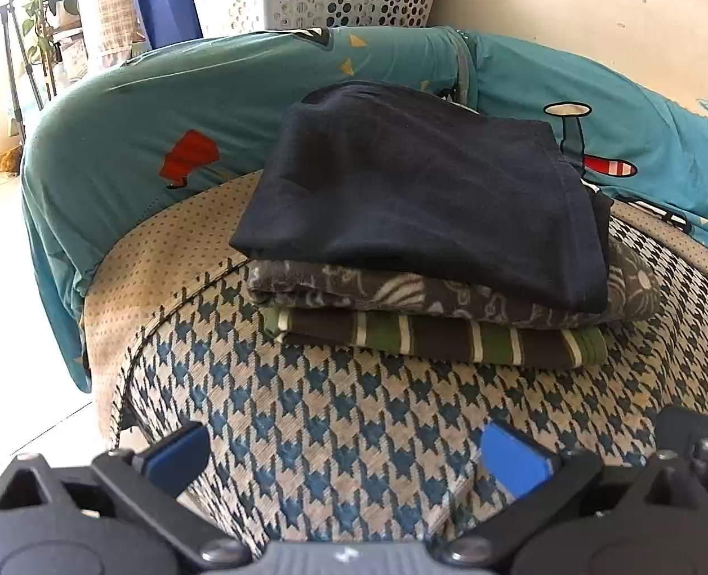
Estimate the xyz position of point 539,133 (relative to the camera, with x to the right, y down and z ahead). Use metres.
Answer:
(0.163, -0.138, 0.328)

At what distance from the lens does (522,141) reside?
32.1 cm

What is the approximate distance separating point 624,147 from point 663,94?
140 mm

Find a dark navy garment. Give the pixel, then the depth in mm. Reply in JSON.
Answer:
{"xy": [420, 192], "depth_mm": 260}

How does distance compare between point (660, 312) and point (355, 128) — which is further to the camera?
point (660, 312)

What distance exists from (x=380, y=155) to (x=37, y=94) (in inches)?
49.15

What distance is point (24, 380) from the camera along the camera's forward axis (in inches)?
25.62

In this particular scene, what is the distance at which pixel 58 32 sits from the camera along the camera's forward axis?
106.8 cm

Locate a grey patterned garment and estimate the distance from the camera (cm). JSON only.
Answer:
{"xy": [393, 292], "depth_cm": 23.7}

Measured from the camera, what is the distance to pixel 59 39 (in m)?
1.080

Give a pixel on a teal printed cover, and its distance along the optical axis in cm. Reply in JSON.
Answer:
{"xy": [139, 125], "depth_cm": 28.7}

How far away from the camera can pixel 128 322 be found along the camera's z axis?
0.957 feet

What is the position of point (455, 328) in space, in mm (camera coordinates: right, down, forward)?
(66, 26, 266)

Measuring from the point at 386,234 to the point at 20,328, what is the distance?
0.958 meters

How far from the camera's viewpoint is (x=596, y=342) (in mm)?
262

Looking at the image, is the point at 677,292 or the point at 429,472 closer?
the point at 429,472

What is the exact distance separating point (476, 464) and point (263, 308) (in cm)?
16.6

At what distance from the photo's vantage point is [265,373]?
0.828 feet

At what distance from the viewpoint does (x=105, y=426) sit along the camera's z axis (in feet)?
1.100

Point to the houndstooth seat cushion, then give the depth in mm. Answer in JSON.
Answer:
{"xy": [337, 417], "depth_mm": 233}

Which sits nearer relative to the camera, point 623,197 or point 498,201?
point 498,201
